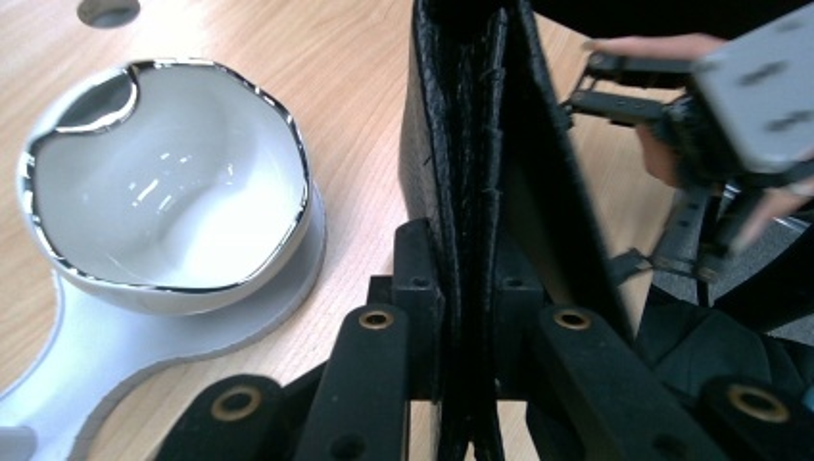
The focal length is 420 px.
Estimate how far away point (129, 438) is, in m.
0.232
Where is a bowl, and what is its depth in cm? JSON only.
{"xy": [166, 187], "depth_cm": 26.7}
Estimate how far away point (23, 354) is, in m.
0.243
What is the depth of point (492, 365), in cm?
8.0
